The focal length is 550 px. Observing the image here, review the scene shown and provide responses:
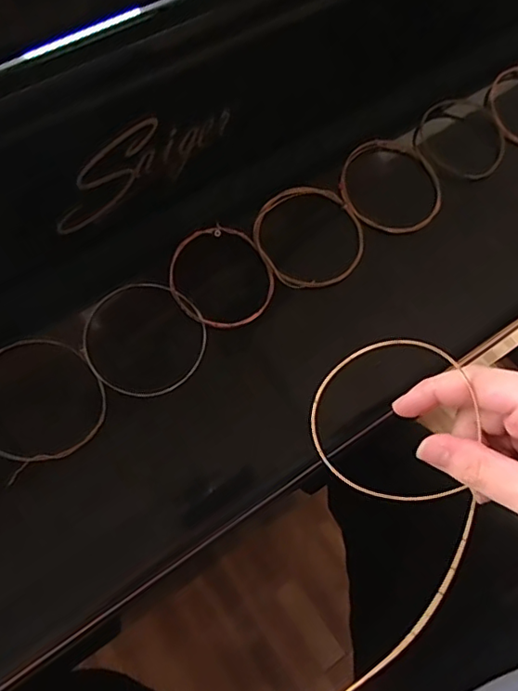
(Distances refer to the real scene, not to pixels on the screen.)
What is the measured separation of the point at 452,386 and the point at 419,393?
0.056 ft

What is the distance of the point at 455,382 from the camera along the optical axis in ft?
0.855

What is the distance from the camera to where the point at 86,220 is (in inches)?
12.99

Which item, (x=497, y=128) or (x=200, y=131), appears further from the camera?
(x=497, y=128)

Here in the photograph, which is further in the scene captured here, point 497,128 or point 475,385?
point 497,128

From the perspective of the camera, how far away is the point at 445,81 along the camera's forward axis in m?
0.613

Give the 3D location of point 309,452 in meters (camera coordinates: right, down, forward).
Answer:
(0.058, 0.122, 0.628)

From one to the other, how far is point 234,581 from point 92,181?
0.826 metres

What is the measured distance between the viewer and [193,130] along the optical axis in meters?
0.327

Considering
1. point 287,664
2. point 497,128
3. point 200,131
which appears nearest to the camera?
point 200,131

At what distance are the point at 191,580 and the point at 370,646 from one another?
1.666ft

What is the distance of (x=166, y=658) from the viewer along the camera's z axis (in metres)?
0.949

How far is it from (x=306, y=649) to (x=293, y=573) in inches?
4.77

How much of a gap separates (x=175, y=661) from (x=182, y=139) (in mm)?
915

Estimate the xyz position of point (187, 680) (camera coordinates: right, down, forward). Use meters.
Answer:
(-0.121, 0.570, 0.939)

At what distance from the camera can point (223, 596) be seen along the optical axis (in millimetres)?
958

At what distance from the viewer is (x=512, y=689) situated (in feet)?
1.341

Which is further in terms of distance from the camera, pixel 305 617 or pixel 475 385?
pixel 305 617

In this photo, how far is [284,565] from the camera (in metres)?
0.972

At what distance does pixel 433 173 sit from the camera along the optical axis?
39.0cm

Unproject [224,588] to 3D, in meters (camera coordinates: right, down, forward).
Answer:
(-0.061, 0.423, 0.961)

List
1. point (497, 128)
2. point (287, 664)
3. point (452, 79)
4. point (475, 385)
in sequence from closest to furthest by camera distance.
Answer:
point (475, 385) < point (497, 128) < point (452, 79) < point (287, 664)

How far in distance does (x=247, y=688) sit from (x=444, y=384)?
2.858ft
